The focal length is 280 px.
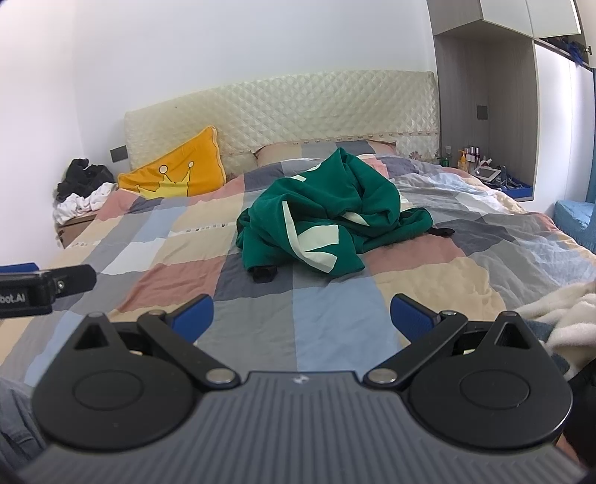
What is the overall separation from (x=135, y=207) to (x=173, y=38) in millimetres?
994

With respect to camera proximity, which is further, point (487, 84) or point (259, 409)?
point (487, 84)

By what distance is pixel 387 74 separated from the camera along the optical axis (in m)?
1.208

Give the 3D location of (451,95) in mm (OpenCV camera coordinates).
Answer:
(812, -752, 1240)

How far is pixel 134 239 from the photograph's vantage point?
80.6 centimetres

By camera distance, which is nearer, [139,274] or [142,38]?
[139,274]

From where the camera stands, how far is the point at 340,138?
52.14 inches

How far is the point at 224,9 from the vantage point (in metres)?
1.104

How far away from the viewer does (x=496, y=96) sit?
1.143 m

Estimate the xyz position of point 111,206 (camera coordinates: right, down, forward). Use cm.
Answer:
(-89.7, -11.4, 105.2)

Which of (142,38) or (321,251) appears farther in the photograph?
(142,38)

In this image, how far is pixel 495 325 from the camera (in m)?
0.070

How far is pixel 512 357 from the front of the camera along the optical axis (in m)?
0.052

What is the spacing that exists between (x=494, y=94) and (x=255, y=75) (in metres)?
1.339

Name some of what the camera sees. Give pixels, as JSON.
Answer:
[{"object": "cream blanket", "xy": [566, 313]}]

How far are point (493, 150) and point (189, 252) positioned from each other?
5.386 ft

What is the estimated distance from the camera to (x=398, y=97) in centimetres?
124.7

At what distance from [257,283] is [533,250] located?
0.627 metres
